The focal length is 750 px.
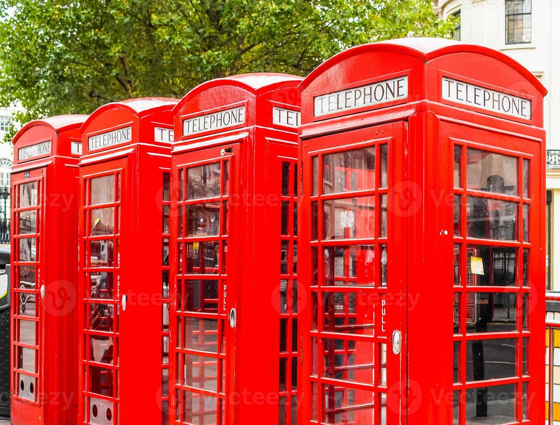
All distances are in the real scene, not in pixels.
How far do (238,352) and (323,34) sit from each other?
9394 mm

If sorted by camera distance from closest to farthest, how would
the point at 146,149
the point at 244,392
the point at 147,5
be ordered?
the point at 244,392, the point at 146,149, the point at 147,5

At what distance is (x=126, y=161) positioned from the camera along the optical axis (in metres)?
6.18

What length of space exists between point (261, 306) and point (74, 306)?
111 inches

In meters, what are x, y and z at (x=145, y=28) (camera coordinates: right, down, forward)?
(-2.54, -3.45, 14.13)

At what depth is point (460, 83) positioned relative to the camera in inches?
163

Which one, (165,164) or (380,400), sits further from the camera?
(165,164)

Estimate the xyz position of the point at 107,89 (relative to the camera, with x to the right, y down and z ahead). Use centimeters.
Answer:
(-340, -242, 1480)

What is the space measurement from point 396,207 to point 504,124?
867mm

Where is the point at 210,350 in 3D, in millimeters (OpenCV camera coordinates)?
(-492, 979, 5328)

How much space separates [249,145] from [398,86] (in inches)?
52.9

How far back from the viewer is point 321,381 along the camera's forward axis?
4.46 metres

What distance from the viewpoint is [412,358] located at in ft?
12.9

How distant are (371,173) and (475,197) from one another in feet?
1.91

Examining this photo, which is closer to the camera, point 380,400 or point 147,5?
point 380,400

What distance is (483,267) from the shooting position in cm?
416

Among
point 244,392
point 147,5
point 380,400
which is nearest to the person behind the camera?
point 380,400

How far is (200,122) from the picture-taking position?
18.2 feet

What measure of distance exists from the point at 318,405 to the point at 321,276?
2.54 feet

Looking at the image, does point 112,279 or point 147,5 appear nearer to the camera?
point 112,279

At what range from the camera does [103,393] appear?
6.49 m

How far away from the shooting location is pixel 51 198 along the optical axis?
7.25 m

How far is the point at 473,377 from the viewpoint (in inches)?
162
